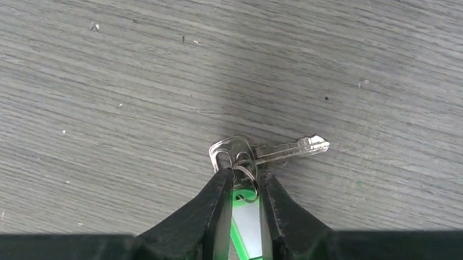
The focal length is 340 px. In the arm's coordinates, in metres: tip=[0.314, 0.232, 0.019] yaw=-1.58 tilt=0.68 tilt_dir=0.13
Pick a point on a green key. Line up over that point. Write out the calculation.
Green key: at (290, 151)
Where the gripper would land: (245, 178)
Offset right in the picture: about 0.019 m
Offset up in the picture: about 0.012 m
Picture right, in the arm's axes = (cos(yaw), sin(yaw)) = (cos(-1.58), sin(-1.58)) = (-0.009, -1.000)
Picture up, in the arm's axes = (-sin(yaw), cos(yaw)) = (1.000, -0.009)
Move = offset right * picture right + offset up * picture up = 0.019 * (-0.009, -1.000) + 0.012 * (1.000, -0.009) = (0.012, -0.019) m
Target = tip + move = (0.314, 0.232) + (0.012, -0.019) = (0.326, 0.213) m
Length of the move = sqrt(0.012^2 + (-0.019)^2) = 0.022 m
Lined up already (within 0.02 m)? 0.022 >= 0.02, so no
